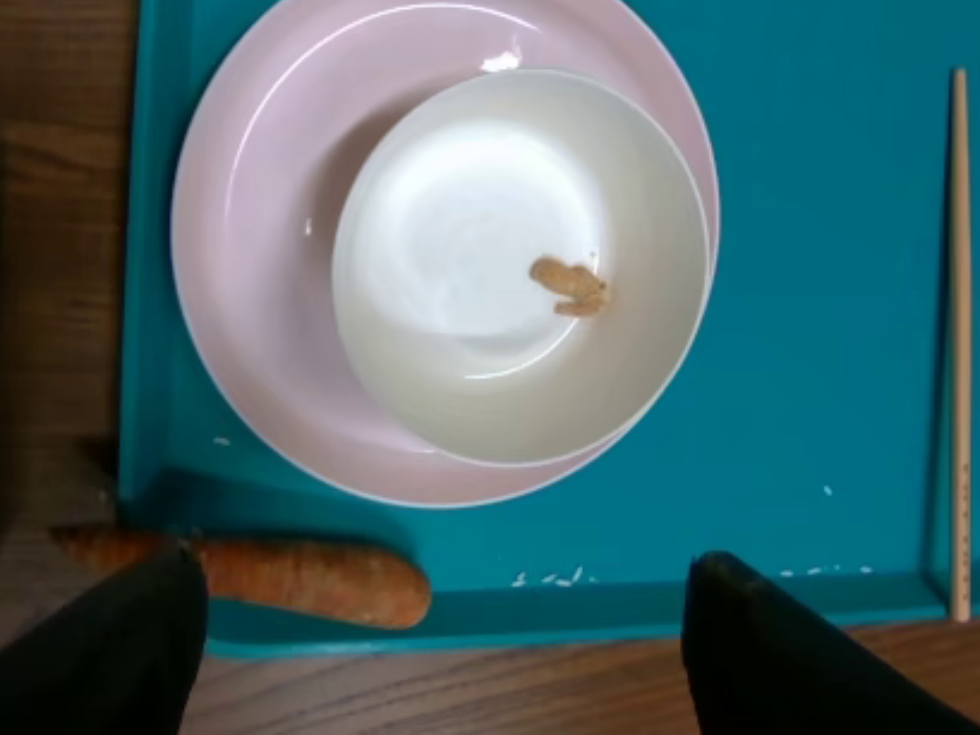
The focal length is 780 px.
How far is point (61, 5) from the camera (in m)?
0.237
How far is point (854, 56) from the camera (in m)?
0.308
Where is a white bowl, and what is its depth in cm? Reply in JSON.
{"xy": [528, 171], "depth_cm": 27.1}
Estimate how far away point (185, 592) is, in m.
0.090
